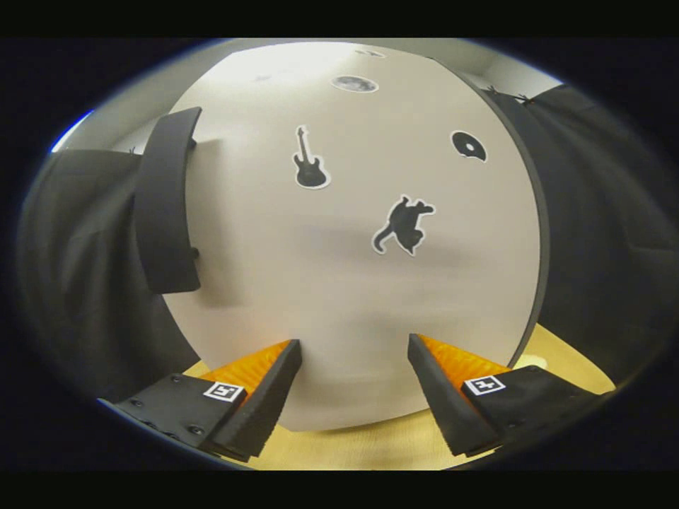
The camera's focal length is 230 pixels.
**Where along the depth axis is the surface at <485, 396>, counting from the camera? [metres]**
About 0.061 m from the camera.

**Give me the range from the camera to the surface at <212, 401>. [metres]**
Maybe 0.063 m.

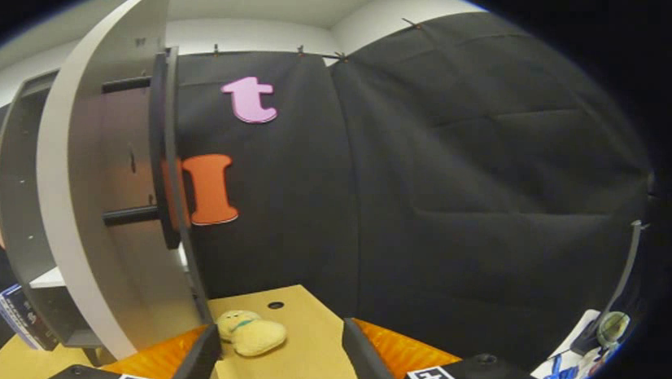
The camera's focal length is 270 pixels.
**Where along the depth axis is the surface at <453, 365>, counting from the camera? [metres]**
About 0.077 m from the camera.

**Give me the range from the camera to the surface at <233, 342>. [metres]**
Maybe 0.499 m.

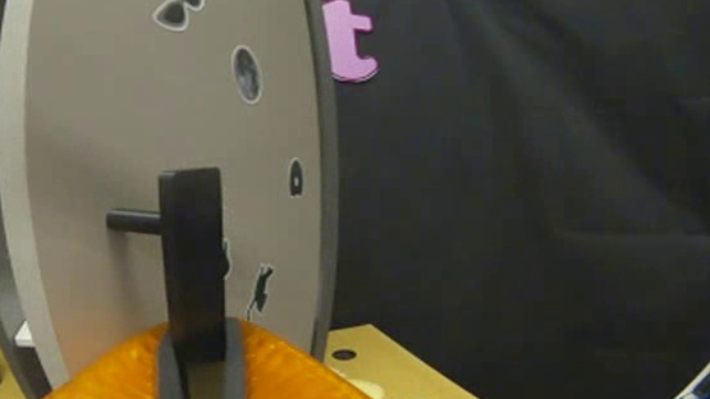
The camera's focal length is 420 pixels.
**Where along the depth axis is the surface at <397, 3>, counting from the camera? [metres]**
About 1.150 m from the camera.

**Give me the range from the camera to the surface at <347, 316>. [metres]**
Maybe 1.129 m.

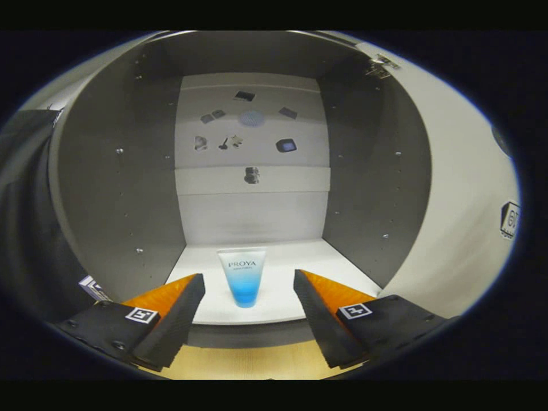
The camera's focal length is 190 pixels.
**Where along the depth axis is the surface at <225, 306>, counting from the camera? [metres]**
About 0.210 m from the camera.

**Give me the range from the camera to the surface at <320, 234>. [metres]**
Maybe 0.458 m.

